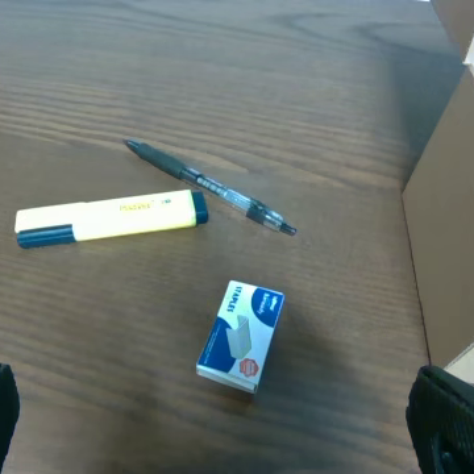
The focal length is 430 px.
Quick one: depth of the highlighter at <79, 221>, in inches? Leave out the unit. 10.2
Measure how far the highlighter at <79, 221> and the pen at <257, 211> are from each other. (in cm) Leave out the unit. 11.2
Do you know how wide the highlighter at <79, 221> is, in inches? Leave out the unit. 0.9
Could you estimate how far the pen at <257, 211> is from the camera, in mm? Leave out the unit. 279
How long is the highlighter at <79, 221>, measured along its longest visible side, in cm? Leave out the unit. 11.6
